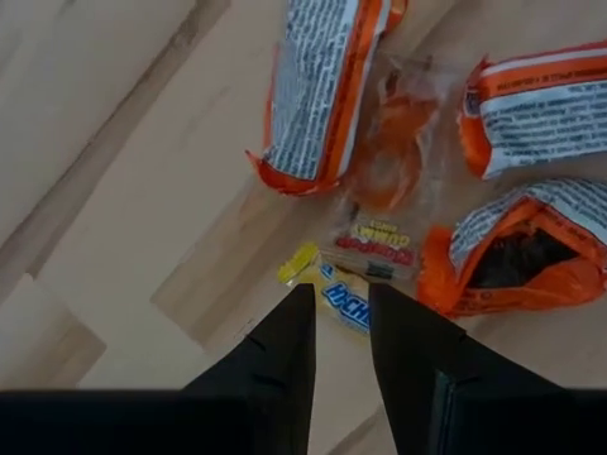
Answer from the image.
### Along the viewing direction, how far away is the small yellow-and-blue candy located at column 326, row 290?
[A] 21mm
[B] 139mm
[C] 39mm
[D] 74mm
[B]

### How far away from the viewer does the spot at column 452, row 326 sit?
[A] 155mm
[B] 78mm
[B]

### How far off is the spot at column 153, row 401 from whoever took this picture?
[A] 35mm
[B] 53mm
[A]

### The small yellow-and-blue candy located at column 326, row 290 to the spot at column 190, row 123, how far?
[A] 140mm
[B] 76mm
[C] 259mm
[D] 477mm
[B]

### For the spot at column 582, row 377 and the spot at column 309, row 27, which is farther from the camera?
[A] the spot at column 309, row 27
[B] the spot at column 582, row 377
[B]

### How far away from the viewer does the spot at column 471, row 369 sit?
[A] 43mm
[B] 62mm
[B]

